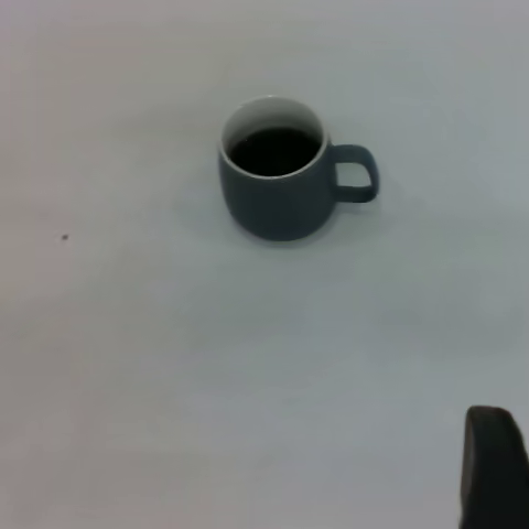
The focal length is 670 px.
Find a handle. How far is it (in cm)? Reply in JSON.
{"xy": [344, 153], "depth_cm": 52.3}
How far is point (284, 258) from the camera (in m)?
0.491
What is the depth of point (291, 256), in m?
0.492
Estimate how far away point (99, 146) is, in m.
0.532
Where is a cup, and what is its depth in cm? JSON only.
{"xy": [272, 137], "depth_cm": 50.5}
